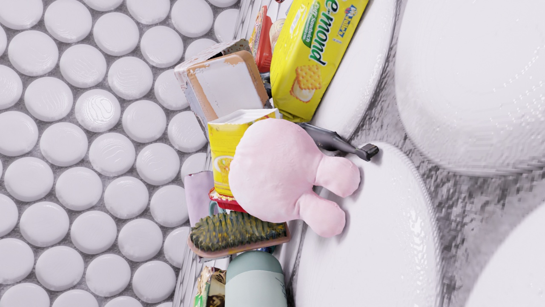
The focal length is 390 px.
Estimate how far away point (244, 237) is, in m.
0.54
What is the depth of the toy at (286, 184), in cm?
44.2
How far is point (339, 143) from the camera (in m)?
0.46
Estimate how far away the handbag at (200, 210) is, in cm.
94.2
